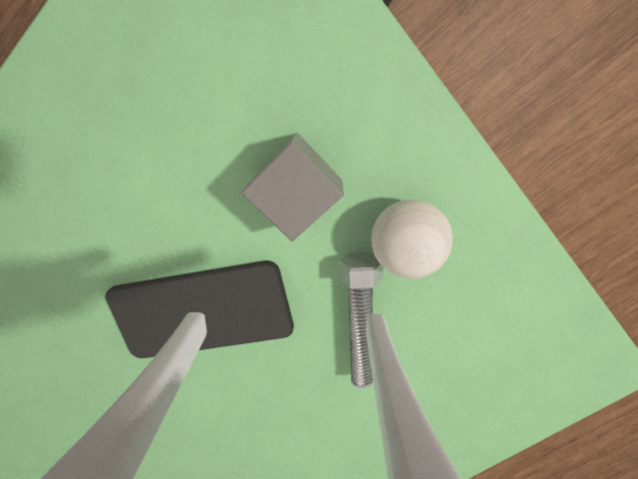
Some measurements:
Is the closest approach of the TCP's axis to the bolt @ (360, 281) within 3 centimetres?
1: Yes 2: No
2
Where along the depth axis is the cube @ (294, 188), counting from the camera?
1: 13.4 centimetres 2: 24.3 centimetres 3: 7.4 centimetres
2
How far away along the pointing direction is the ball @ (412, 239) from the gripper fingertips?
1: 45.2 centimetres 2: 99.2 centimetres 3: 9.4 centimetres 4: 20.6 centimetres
3
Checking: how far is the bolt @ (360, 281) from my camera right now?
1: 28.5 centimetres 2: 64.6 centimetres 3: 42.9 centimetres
1
